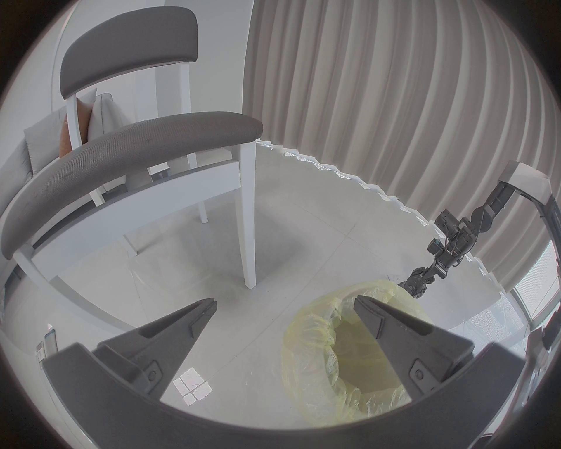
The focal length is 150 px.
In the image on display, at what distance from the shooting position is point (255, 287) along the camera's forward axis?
1.493 feet

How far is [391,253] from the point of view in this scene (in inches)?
24.63

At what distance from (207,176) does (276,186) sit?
31.03 inches

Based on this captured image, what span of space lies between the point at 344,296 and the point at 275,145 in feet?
5.624

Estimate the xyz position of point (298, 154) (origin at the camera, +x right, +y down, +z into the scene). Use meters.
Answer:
(0.166, -0.713, 1.464)

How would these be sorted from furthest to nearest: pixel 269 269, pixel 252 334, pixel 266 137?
pixel 266 137
pixel 269 269
pixel 252 334

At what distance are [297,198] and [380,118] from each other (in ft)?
2.919

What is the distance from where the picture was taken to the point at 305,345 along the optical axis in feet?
0.545

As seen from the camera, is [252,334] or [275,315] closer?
[252,334]

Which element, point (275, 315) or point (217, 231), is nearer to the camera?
point (275, 315)

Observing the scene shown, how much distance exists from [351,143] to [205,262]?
4.079ft

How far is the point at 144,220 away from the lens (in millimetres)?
139

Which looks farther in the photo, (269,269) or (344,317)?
(269,269)

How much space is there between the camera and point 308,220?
0.726 meters

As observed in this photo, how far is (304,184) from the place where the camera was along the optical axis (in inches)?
39.62

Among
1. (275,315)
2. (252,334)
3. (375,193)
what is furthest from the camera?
(375,193)

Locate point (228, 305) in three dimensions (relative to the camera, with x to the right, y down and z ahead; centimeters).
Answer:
(-15.9, 24.1, 39.9)

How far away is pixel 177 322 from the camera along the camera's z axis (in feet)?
0.173

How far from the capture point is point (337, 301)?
210mm

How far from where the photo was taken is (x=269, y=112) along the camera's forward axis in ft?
4.627

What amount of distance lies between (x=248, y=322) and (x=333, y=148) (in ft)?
4.455

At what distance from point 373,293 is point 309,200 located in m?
0.684

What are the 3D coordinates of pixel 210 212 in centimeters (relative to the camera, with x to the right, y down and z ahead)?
(-34.6, -5.9, 69.3)
